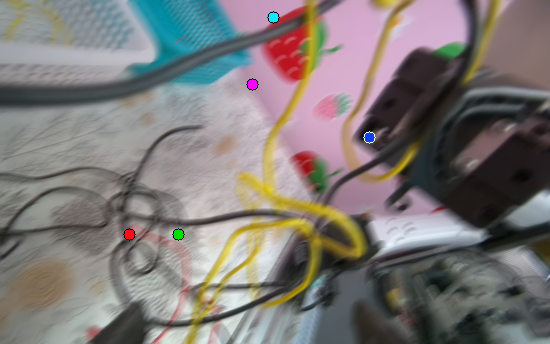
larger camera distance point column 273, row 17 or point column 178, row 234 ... point column 273, row 17
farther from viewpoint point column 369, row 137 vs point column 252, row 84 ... point column 252, row 84
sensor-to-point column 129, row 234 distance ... 23.4cm
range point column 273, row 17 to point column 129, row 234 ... 67.0cm
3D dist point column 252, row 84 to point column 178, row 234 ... 58.2cm
